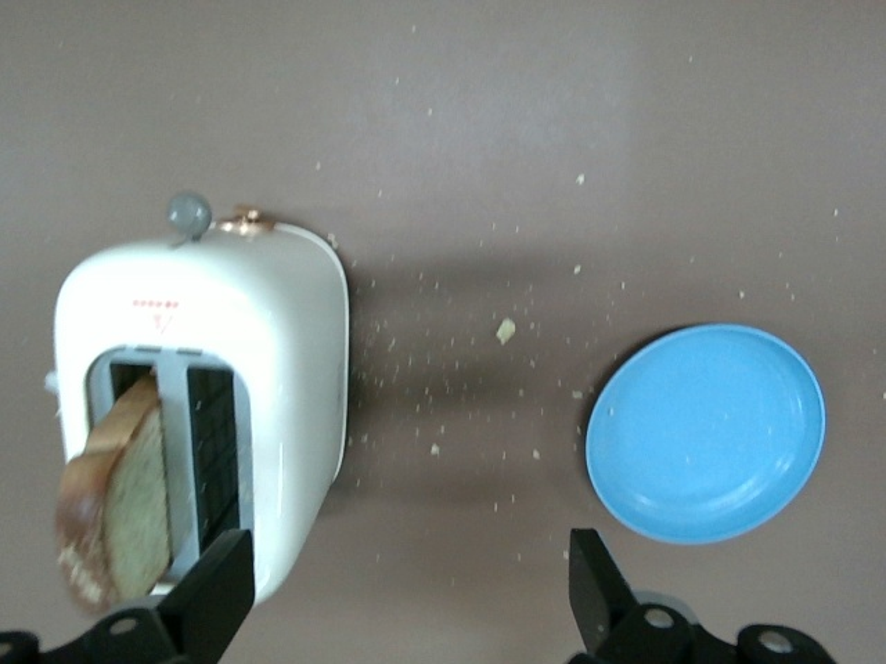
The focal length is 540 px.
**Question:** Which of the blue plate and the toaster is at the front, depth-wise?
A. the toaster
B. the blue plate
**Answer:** A.

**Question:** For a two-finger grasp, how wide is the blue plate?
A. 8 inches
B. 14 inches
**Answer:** A.

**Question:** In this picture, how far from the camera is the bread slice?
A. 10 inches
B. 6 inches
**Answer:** A.

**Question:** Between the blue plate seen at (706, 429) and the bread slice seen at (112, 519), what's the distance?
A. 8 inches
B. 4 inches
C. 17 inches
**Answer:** C.

